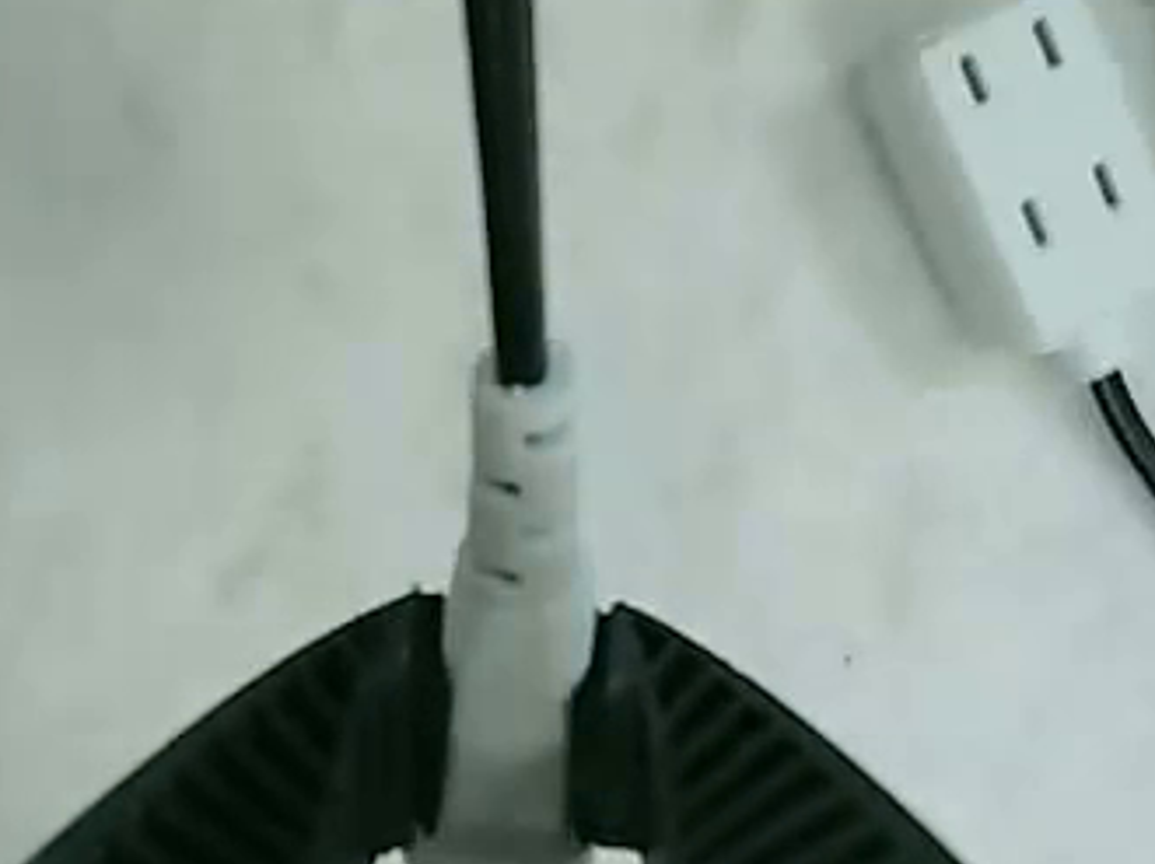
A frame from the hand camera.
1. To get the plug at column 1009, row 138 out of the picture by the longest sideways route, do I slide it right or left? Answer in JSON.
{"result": "left"}
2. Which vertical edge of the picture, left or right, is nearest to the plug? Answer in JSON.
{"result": "right"}
